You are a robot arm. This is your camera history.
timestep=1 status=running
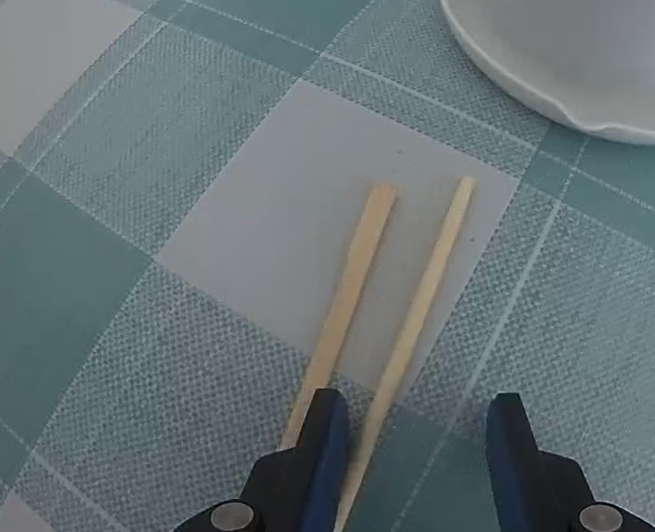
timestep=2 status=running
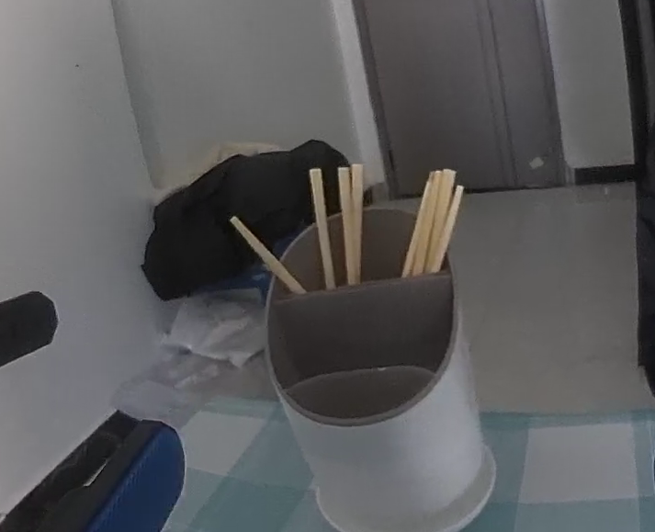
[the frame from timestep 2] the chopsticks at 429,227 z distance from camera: 308 mm
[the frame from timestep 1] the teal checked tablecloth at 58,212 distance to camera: 155 mm
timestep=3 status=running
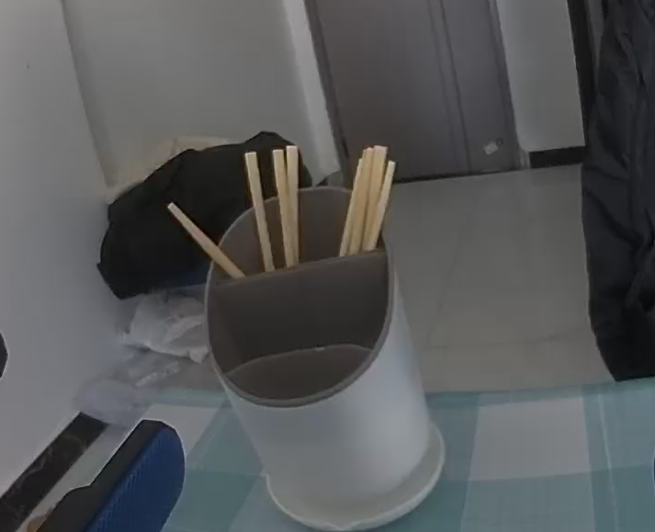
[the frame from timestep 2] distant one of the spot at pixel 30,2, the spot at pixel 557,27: the spot at pixel 557,27
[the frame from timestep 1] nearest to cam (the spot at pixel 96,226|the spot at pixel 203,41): the spot at pixel 96,226
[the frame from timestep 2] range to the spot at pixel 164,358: 1357 mm
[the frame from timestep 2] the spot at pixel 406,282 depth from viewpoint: 309 mm
